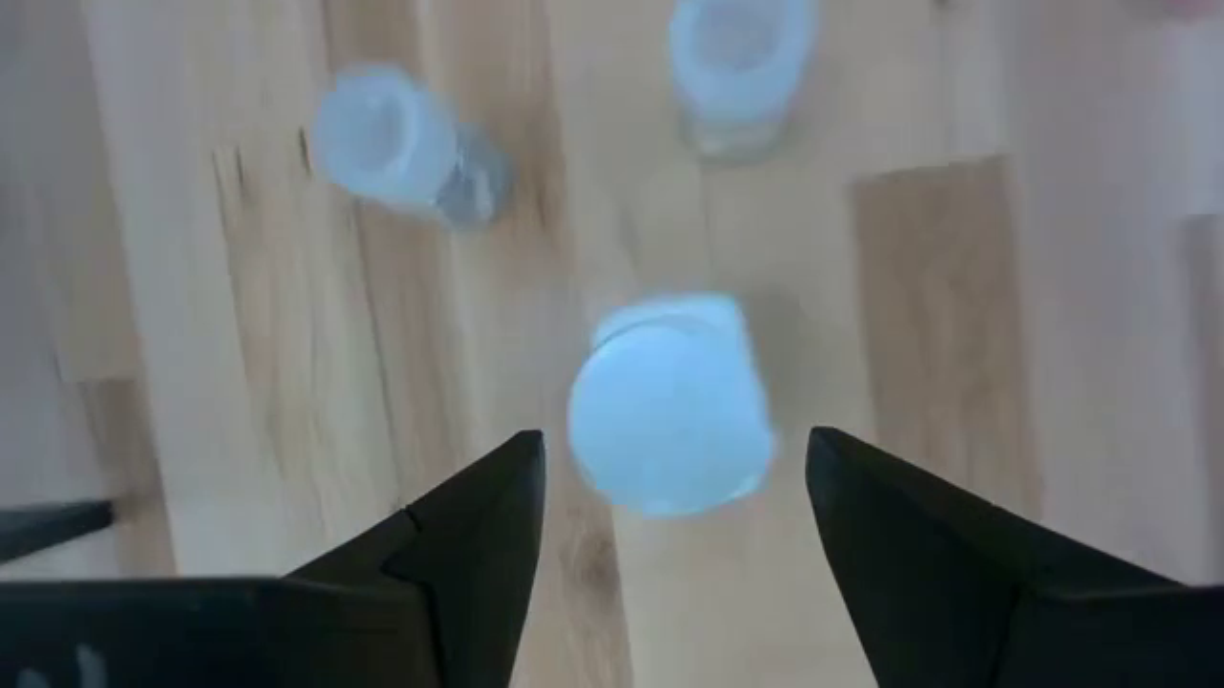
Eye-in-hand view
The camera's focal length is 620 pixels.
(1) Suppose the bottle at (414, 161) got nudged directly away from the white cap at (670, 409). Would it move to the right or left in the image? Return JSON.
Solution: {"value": "left"}
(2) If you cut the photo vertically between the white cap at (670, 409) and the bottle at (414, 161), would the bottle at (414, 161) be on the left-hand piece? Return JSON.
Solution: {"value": "yes"}
